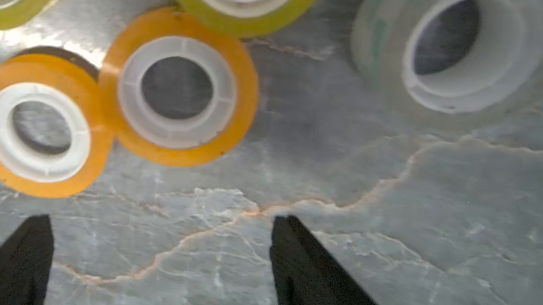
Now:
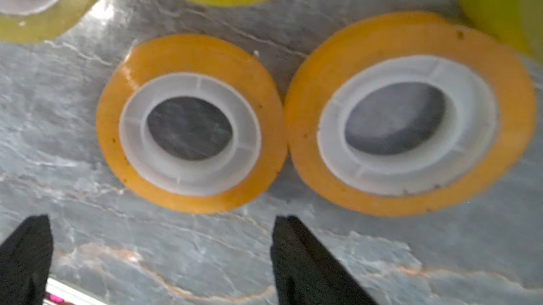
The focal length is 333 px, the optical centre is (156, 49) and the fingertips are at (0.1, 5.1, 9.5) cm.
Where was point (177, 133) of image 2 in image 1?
[41, 134]
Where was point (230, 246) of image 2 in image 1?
[113, 224]
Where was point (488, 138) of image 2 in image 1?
[235, 87]
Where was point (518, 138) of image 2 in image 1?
[251, 82]
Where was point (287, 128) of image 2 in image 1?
[107, 112]
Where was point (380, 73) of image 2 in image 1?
[145, 55]
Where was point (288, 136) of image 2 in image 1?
[109, 118]
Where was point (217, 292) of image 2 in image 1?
[119, 271]
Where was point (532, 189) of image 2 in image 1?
[301, 122]
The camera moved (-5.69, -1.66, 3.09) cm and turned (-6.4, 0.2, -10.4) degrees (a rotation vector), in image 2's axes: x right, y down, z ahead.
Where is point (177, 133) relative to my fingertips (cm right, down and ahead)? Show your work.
In image 1: (41, 134)
Lens distortion: small
Corrected for the turn = (41, 134) rotated by (6.4, -0.2, 10.4) degrees = (32, 74)
Shift in x = 32 - 177 = -145 px
Pixels from centre = 32 - 156 = -124 px
Depth = (focal length * move right - pixels from centre * move ahead) / shift = (333 * (-5.69) - (-124) * 3.09) / (-145) = (-1894.77 - (-383.16)) / (-145) = -1511.61 / (-145) = 10.4 cm
Right of the camera: about 0.6 cm
Down from the camera: about 2.4 cm
Offset = (right, down, depth) - fingertips = (0.6, 2.4, 10.4) - (0.1, 5.1, 9.5) = (0.5, -2.7, 0.9) cm
If I closed now, would that point be between the fingertips? no
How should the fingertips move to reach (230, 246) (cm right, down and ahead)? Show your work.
In image 1: (113, 224)
Lens distortion: small
Corrected for the turn = (113, 224) rotated by (6.4, -0.2, 10.4) degrees = (88, 169)
Shift in x = 88 - 230 = -142 px
Pixels from centre = 88 - 156 = -68 px
Depth = (focal length * move right - pixels from centre * move ahead) / shift = (333 * (-5.69) - (-68) * 3.09) / (-142) = (-1894.77 - (-210.12)) / (-142) = -1684.65 / (-142) = 11.9 cm
Right of the camera: about 2.6 cm
Down from the camera: about 6.6 cm
Offset = (right, down, depth) - fingertips = (2.6, 6.6, 11.9) - (0.1, 5.1, 9.5) = (2.5, 1.5, 2.4) cm
If I closed now, would that point be between the fingertips? no
